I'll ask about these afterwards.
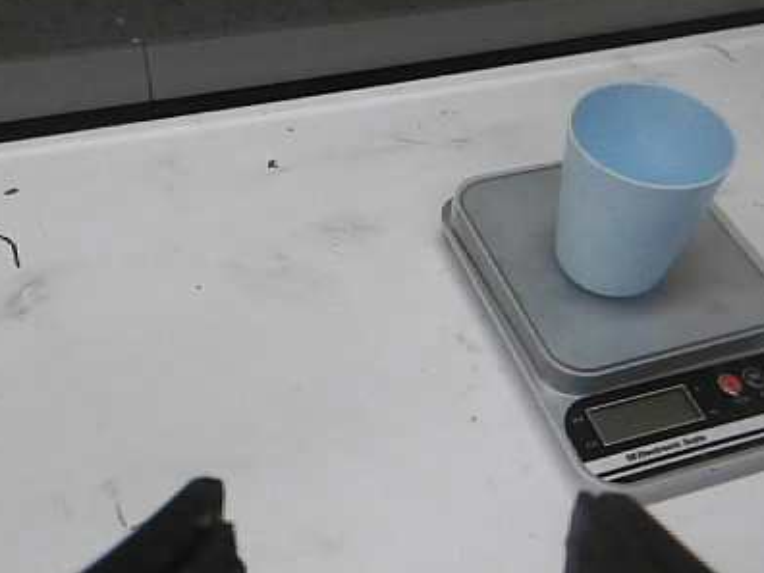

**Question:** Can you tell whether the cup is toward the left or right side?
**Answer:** Right.

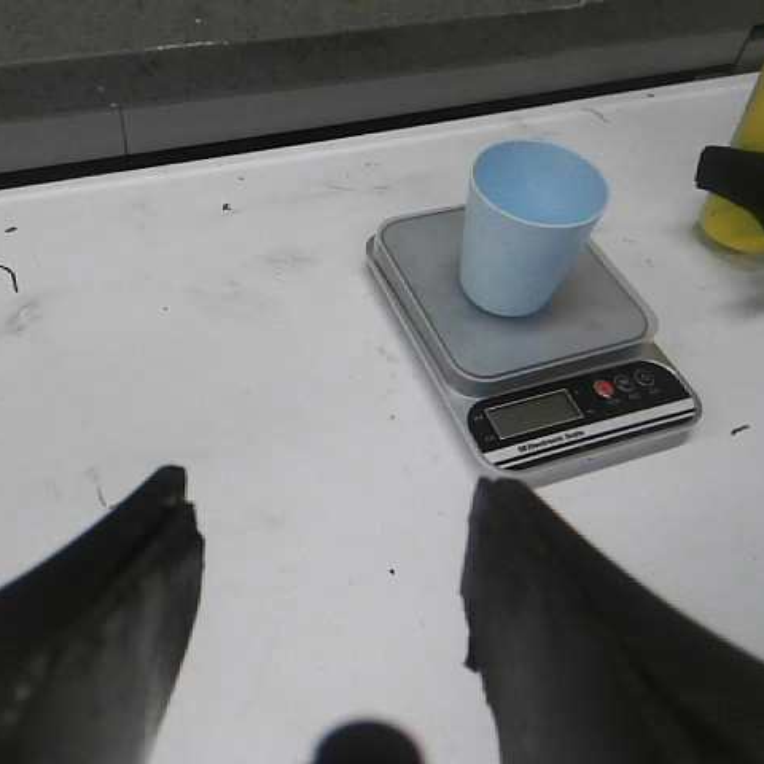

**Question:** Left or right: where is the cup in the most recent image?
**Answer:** Right.

